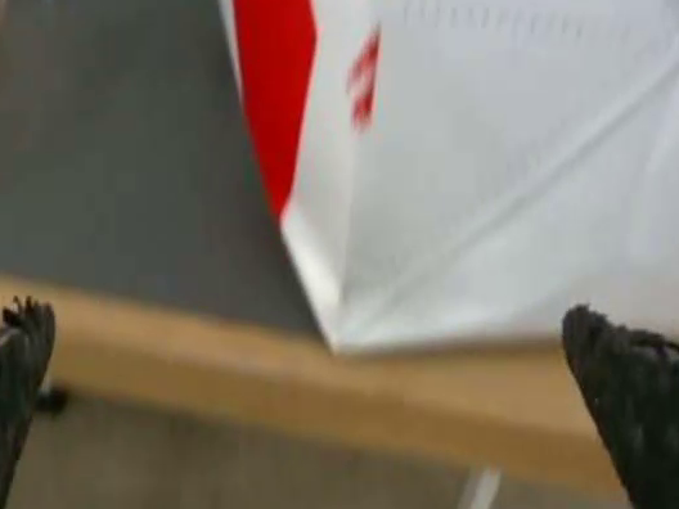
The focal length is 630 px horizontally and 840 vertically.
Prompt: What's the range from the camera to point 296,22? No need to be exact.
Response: about 22 cm

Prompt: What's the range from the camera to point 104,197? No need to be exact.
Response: about 29 cm

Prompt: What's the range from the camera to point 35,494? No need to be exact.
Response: about 107 cm

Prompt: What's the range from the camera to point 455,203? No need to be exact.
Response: about 23 cm

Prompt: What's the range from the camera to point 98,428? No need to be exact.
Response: about 119 cm

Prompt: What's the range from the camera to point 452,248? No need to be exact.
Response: about 23 cm

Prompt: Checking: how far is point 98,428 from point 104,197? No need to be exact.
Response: about 101 cm

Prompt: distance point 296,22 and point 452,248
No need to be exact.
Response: about 8 cm

